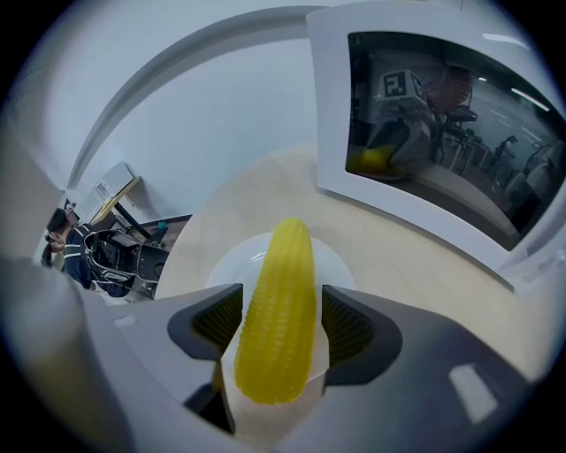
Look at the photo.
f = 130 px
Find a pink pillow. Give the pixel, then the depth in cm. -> No pink pillow in this image
Locate a plate and estimate the distance from the camera (cm). -> (233, 261), 15.2 centimetres
The spot at pixel (229, 167) — depth? Use cm. -> 103.7
